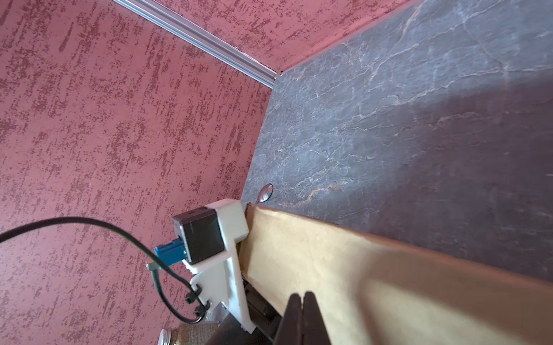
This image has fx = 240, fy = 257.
I'd like to know which is nearer the camera: the spot at pixel [92, 135] or the spot at pixel [477, 240]. Answer in a sentence.
In the depth comparison of the spot at pixel [92, 135] and the spot at pixel [477, 240], the closer one is the spot at pixel [477, 240].
Next, the distance between the spot at pixel [524, 172] and the spot at pixel [477, 240]. Report lengths in inches. Answer in a sentence.
The vector from the spot at pixel [524, 172] to the spot at pixel [477, 240] has a length of 2.4 inches.
Out of the spot at pixel [383, 213] and the spot at pixel [464, 191], which is closer in? Answer in a sentence.
When the spot at pixel [383, 213] and the spot at pixel [464, 191] are compared by distance to the camera, the closer is the spot at pixel [464, 191].
Which of these is closer to the viewer: the spot at pixel [156, 205] or the spot at pixel [524, 172]? Answer in a sentence.
Of the spot at pixel [156, 205] and the spot at pixel [524, 172], the lower depth value goes to the spot at pixel [524, 172].
How far does the camera sit from the spot at pixel [388, 104] in inches? Answer in a sentence.
The range from the camera to the spot at pixel [388, 104] is 12.0 inches.
